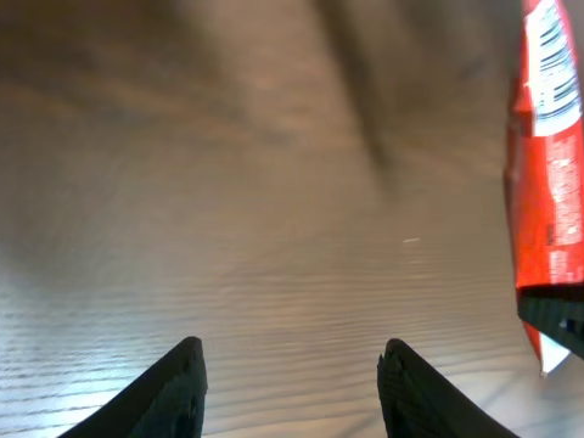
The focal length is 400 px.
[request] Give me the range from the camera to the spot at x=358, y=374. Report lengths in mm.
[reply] ~279 mm
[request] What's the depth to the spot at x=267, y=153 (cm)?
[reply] ~22.5 cm
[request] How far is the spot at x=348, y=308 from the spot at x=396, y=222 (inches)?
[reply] ~2.8 in
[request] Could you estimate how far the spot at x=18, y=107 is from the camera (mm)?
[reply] ~163 mm
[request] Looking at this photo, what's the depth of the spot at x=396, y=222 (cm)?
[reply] ~28.3 cm
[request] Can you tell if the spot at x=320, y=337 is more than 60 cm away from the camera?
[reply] no
